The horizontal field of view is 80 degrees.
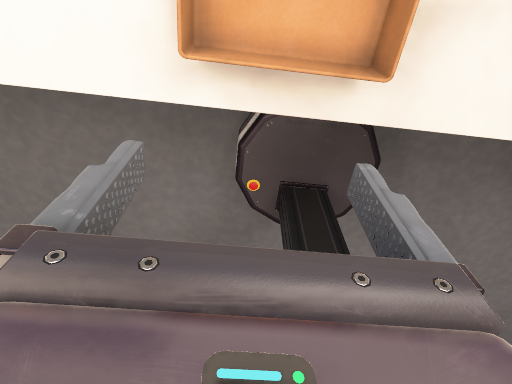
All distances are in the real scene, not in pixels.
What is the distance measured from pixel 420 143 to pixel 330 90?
104.8 centimetres

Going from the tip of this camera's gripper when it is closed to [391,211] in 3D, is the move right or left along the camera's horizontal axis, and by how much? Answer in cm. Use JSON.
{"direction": "right", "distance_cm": 5.9}

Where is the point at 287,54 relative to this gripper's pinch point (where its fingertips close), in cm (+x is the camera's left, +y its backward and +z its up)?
(-4.7, -25.8, 17.9)

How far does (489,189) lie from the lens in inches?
56.66

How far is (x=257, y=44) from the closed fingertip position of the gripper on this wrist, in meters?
0.32

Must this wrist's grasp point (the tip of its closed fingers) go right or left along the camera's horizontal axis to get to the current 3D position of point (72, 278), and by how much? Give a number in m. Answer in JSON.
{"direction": "left", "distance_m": 0.036}

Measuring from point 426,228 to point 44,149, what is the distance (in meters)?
1.57

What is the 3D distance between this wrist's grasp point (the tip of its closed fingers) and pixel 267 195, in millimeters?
977

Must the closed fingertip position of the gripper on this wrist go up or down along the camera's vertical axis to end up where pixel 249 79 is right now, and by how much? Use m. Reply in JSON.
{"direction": "up", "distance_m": 0.153}

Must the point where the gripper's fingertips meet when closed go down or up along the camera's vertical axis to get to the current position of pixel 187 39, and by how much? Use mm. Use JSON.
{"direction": "up", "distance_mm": 177}

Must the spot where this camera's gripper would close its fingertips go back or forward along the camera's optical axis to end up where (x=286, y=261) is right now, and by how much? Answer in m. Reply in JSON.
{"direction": "back", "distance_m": 0.088}

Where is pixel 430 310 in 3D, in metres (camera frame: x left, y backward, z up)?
(-0.039, -0.067, -0.026)

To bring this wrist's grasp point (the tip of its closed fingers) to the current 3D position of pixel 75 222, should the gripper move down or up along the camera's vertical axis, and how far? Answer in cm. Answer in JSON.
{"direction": "down", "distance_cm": 2.2}

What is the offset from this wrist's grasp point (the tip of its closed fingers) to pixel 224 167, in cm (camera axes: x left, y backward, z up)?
(14.0, -120.5, 9.8)

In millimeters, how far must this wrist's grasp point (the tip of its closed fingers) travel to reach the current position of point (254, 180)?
939

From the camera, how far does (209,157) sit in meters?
1.34

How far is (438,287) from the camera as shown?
0.07 meters

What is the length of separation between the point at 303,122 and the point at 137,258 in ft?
3.16

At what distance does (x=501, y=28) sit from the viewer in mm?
410

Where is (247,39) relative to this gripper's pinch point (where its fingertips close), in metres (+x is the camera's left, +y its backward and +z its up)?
(0.009, -0.248, 0.195)
